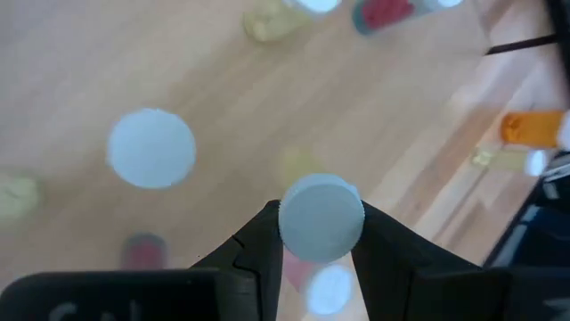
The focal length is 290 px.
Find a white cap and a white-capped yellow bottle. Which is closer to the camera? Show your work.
White cap: pixel (321, 209), depth ≈ 8.4 cm
White-capped yellow bottle: pixel (278, 17), depth ≈ 16.1 cm
Compare the depths: 8.4 < 16.1
Closer: white cap
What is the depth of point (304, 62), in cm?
18.0
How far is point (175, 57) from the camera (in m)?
0.148
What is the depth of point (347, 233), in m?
0.086
